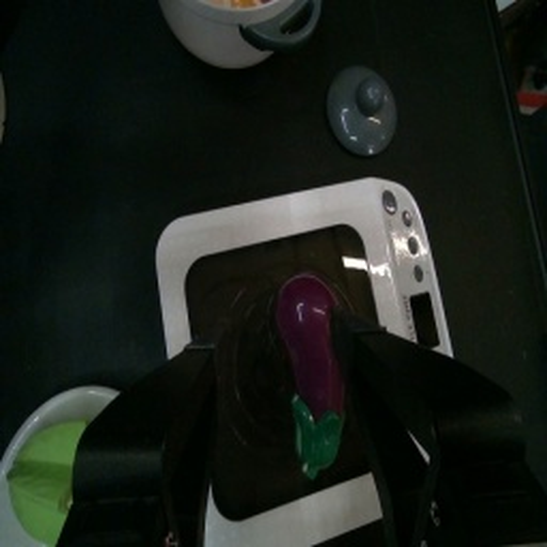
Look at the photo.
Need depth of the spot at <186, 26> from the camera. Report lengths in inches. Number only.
8.9
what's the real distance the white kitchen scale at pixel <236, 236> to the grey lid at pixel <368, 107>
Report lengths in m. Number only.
0.134
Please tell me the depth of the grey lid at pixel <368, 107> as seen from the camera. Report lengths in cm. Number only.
25.6
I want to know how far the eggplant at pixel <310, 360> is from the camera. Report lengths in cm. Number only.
17.3
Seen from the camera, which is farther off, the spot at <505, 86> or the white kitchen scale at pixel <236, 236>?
spot at <505, 86>
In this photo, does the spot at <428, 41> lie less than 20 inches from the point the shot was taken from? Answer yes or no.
Yes
